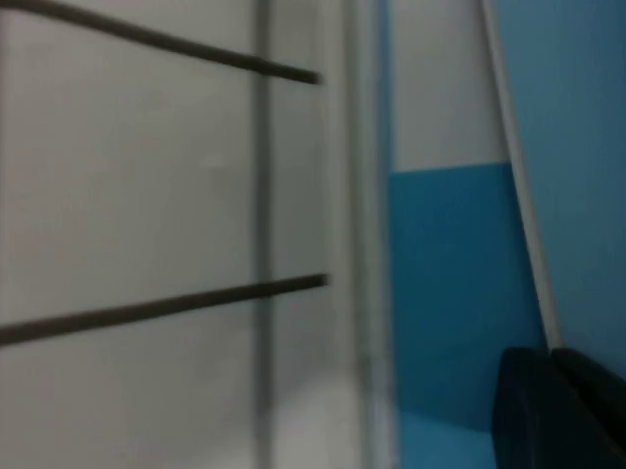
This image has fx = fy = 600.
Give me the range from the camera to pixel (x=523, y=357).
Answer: 4.2 in.
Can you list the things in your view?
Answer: I see a blue and white surface, a thin pale rod or edge, a whitish panel with dark bars, and a black gripper part at the lower right.
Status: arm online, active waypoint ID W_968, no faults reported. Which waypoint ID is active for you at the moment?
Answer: Waypoint W_968
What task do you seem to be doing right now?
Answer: The exact task isn't clear, but my dark gripper is close to a blue and white surface.
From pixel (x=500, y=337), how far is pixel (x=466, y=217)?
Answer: 1.0 in.
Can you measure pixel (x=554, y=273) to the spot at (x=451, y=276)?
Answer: 0.8 in.
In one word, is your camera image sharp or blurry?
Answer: Blurry
